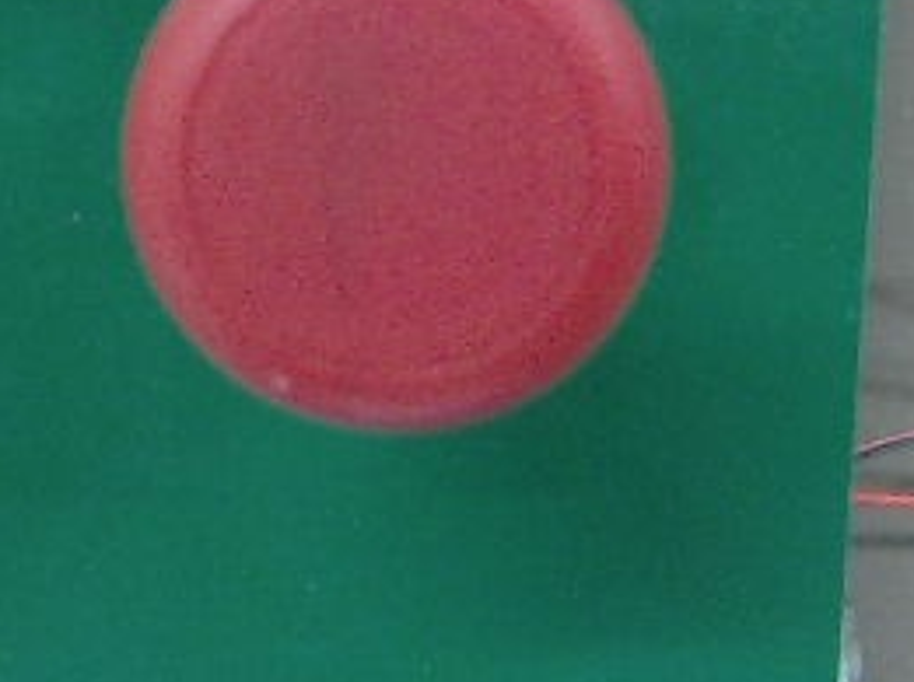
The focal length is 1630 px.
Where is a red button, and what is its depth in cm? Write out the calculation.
Position in the image: (404, 134)
Opposite edges: (127, 159), (667, 159)
Size in the image = 667 − 127 = 540 px
Real size ≈ 5.6 cm
Distance = focal length × real size ÷ size in the image = 1630 × 5.6 ÷ 540 = 16.9 cm
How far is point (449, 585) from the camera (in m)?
0.191
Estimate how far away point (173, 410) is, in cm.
18.7
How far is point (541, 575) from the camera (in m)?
0.191
